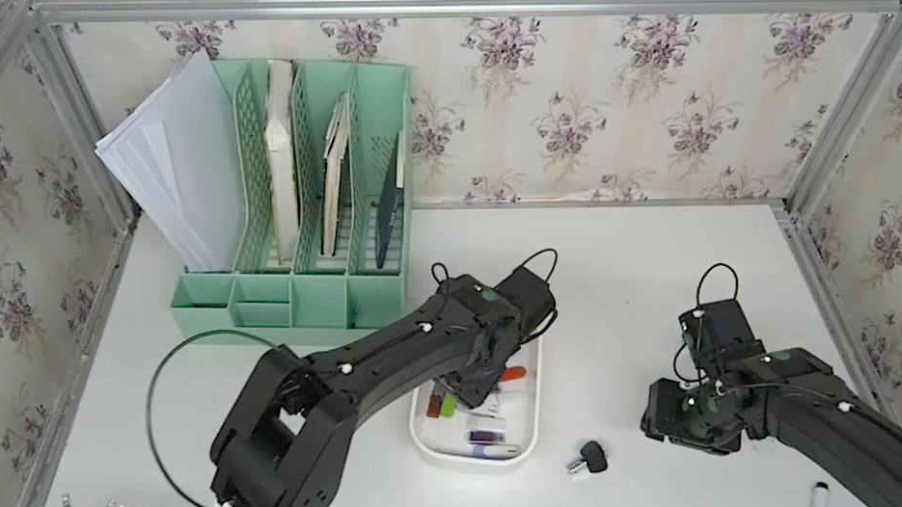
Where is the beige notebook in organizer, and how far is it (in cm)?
(341, 123), 104.1 cm
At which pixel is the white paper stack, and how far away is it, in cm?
(178, 157), 96.5 cm
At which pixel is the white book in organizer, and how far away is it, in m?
(279, 135), 0.945 m
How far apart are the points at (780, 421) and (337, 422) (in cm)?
38.0
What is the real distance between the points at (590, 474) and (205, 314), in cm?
57.7
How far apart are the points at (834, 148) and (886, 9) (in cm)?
24.9
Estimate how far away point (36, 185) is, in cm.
101.2
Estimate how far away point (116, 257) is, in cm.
122.0
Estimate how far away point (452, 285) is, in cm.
69.5
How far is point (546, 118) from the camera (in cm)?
116.0
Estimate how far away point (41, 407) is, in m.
1.009
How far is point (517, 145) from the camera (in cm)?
118.9
